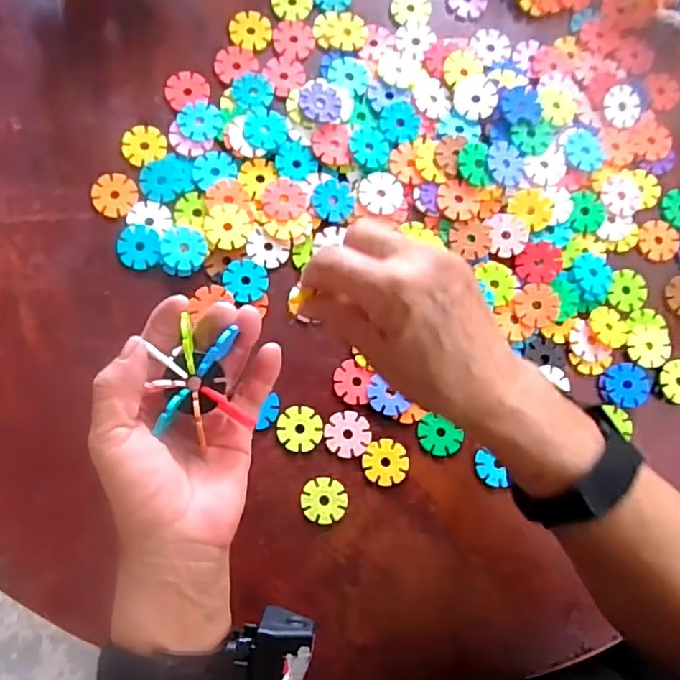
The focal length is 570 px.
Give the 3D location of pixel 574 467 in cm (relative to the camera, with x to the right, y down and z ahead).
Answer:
(11.1, 6.6, 28.6)

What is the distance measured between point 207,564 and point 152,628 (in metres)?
0.040

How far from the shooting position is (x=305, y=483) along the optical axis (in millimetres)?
377

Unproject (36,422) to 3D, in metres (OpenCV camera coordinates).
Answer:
(-0.204, 0.057, 0.357)

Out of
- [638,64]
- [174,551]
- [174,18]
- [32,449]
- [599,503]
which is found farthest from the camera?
[638,64]

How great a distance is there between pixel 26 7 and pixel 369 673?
1.752 feet

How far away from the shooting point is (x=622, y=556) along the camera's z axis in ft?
0.957

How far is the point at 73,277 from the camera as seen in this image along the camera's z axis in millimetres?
395

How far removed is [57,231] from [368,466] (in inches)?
10.74

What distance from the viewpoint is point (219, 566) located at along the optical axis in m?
0.266

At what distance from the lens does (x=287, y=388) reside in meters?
0.397

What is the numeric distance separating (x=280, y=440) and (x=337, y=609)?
0.393ft

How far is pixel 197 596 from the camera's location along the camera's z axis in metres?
0.253

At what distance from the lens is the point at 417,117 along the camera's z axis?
47.7 centimetres

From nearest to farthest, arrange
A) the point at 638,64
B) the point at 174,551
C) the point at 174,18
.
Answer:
the point at 174,551, the point at 174,18, the point at 638,64

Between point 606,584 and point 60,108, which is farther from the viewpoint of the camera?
point 60,108

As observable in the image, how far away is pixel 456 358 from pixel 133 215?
25.9 cm

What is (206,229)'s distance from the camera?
1.364 feet

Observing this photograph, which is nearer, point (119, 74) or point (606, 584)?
point (606, 584)

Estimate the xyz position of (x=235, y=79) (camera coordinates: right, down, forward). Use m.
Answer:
(-0.083, -0.183, 0.465)

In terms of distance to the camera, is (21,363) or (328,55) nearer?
(21,363)

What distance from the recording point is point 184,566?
253mm

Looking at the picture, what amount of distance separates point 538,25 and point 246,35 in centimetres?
22.9
